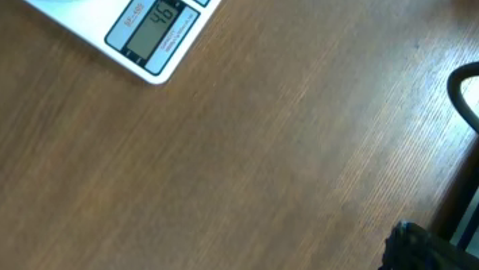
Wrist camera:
[request] If the jaws kept going straight ahead, would they pass within 40 millimetres of the scale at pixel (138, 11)?
[reply] no
[request] Measured only along the gripper's pointing direction, how far away from the fingertips is the scale? Give it in mm. A rough figure will do. Spell it out.
[reply] two hundred ninety-six millimetres
